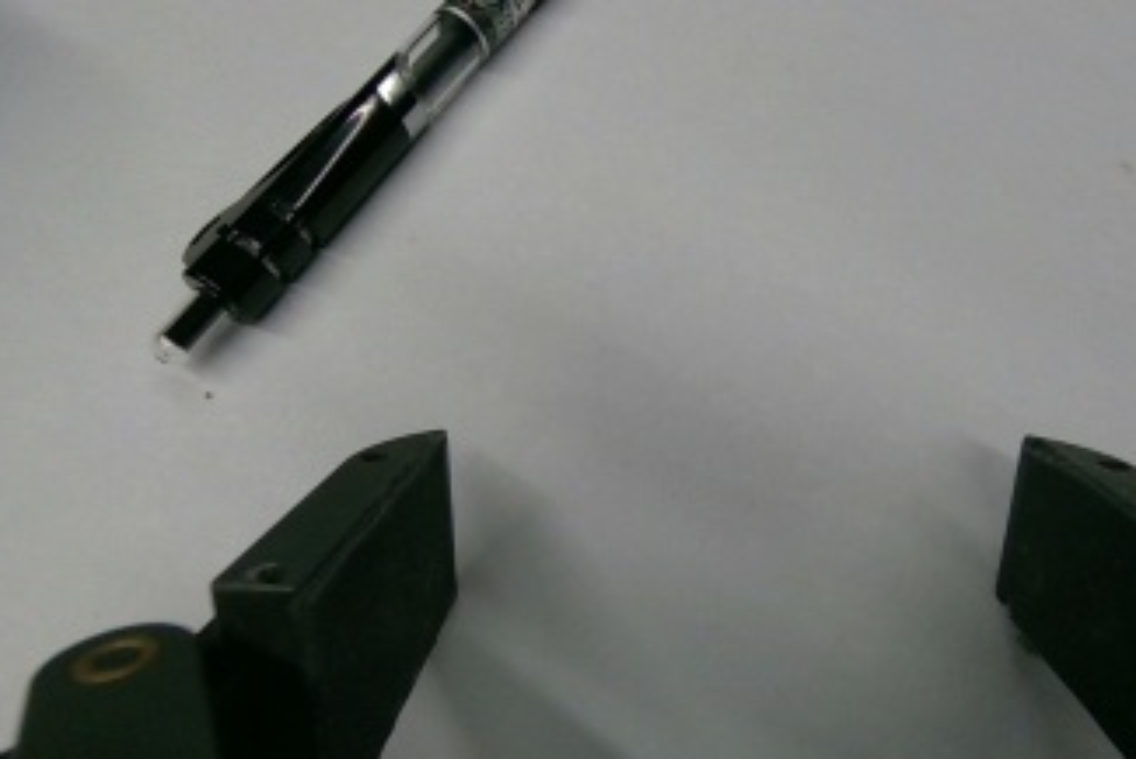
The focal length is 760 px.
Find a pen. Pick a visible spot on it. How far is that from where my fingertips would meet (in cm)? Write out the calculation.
Where the fingertips would meet: pixel (712, 463), depth ≈ 11.2 cm
Pen: pixel (253, 246), depth ≈ 11.6 cm
Forward = object depth - fingertip depth = 11.6 - 11.2 = 0.4 cm
Right of the fingertips ≈ -7.0 cm
Down from the fingertips ≈ -3.3 cm
Total distance = √(forward² + right² + down²) = √(0.4² + (-7.0)² + (-3.3)²) = 7.7 cm
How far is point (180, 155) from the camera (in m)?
0.137
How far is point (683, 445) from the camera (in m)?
0.112
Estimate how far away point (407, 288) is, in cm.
12.5
